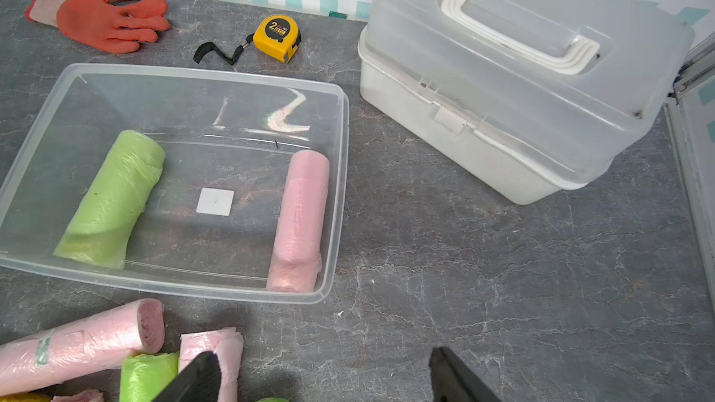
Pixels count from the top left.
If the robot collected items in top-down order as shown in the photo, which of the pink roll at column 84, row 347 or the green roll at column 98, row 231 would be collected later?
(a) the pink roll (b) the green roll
(a) the pink roll
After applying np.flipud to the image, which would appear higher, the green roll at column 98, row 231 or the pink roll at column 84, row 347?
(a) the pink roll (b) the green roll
(a) the pink roll
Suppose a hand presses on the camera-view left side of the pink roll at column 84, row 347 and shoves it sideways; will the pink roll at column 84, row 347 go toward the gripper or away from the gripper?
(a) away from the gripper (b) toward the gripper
(b) toward the gripper
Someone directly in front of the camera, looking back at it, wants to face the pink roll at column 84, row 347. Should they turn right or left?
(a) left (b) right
(b) right
